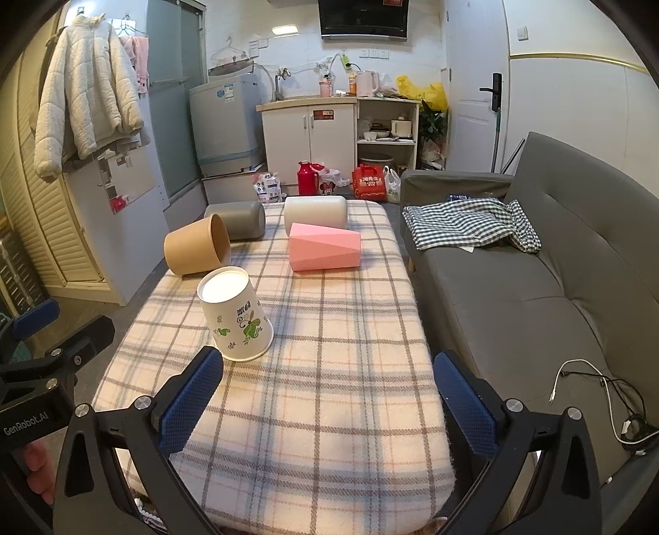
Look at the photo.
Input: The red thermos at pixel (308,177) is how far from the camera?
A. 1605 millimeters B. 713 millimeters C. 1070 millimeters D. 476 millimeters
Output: A. 1605 millimeters
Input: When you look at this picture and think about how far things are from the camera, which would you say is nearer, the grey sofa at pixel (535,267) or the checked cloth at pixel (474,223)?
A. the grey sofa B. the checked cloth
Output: A. the grey sofa
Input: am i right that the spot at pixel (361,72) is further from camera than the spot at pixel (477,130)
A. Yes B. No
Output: A. Yes
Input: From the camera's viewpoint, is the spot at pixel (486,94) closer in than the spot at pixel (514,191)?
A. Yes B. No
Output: B. No
